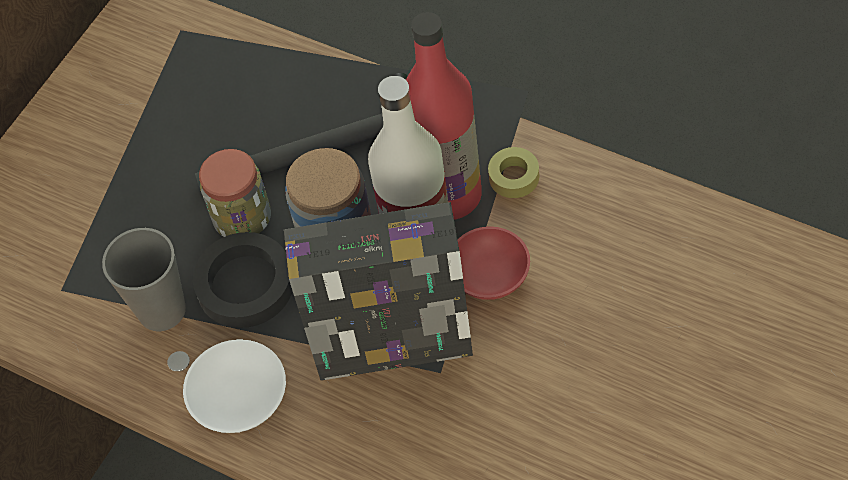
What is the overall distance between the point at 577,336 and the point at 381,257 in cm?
28.8

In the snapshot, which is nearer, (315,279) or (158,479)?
(315,279)

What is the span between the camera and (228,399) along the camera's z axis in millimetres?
1710

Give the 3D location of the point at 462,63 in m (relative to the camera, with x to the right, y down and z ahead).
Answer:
(0.073, -0.333, 3.009)

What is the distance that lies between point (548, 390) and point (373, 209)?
0.31m

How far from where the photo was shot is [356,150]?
6.150 feet

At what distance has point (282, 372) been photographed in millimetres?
1693

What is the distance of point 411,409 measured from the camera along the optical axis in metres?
1.69

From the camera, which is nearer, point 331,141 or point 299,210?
point 299,210

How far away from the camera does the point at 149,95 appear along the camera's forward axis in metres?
1.95

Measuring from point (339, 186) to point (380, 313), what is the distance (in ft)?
0.51

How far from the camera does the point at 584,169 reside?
72.16 inches

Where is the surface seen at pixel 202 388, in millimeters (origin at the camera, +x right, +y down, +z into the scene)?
(-238, 159, 1712)

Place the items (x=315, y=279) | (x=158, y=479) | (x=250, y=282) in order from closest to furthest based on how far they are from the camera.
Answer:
(x=315, y=279) < (x=250, y=282) < (x=158, y=479)

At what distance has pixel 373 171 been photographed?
162.6cm

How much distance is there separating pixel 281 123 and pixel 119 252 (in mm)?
290

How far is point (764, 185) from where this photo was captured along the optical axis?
110.48 inches
